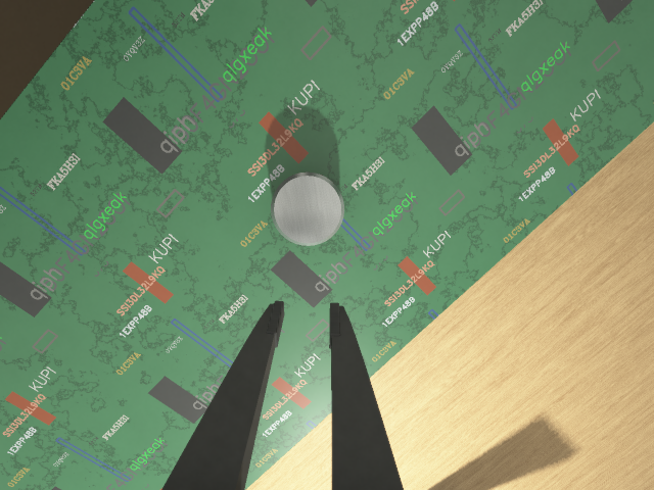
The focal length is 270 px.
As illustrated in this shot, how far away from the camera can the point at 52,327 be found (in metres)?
0.35

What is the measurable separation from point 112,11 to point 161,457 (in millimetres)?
577

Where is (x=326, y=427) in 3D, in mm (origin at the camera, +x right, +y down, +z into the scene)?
(-2, 771, 1161)

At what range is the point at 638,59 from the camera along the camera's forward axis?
0.34 metres

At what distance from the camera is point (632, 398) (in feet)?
4.16

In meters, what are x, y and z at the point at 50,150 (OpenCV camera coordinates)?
(-0.311, -0.106, 0.309)

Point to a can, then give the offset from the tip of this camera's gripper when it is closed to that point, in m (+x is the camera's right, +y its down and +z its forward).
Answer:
[307,208], offset (-0.011, -0.078, 0.156)

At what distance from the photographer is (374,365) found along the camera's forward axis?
0.41 m

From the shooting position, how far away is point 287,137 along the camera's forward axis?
327 millimetres

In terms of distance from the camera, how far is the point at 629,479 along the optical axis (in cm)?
138.6

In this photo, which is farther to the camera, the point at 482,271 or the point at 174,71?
the point at 482,271

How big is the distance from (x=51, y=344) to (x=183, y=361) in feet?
0.54

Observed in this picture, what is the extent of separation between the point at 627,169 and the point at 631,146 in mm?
83

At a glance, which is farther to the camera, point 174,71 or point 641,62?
point 641,62

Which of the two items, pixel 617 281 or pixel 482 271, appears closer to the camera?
pixel 482 271

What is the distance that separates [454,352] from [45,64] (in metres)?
1.34

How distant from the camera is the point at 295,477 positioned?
1.21 meters

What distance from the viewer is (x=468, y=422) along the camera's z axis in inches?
47.97
